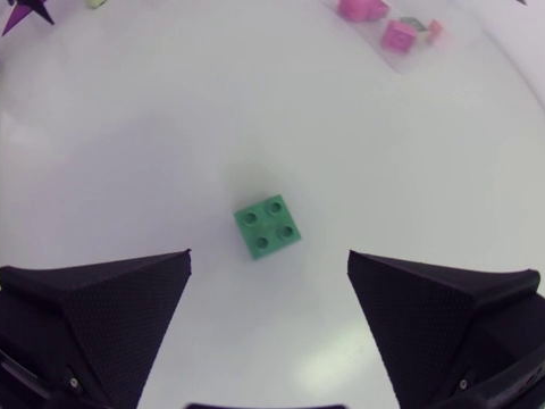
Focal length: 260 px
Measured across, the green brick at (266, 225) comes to 0.032 metres.
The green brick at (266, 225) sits 0.159 metres from the camera.
